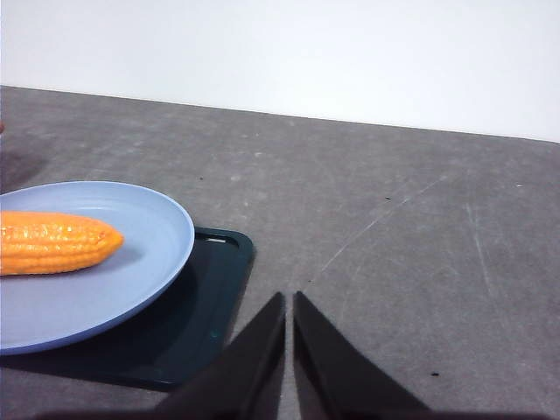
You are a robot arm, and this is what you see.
I need to know if the surface at <136, 85> is closer than 1000mm to the camera. Yes or no?
Answer:
yes
Find the distance between the surface at <510, 255> and the camera. I need it in mm. No need to be exact.
Answer:
382mm
What's the depth of the surface at <381, 290> in this frame, in mm? No need to be exact.
Answer:
325mm
How much distance separates the camera from the surface at <406, 48>, in mm? No need to be exact.
Answer:
630mm
depth from camera for the surface at <257, 106>
I need it in mm. No need to be exact.
Answer:
704mm
For this image, determine the depth of the surface at <55, 197>. I need it in mm. No need to be exact.
Answer:
373mm
Along the viewing direction, how far away is the surface at <515, 384>, in mm? No need to be exact.
Answer:
256mm
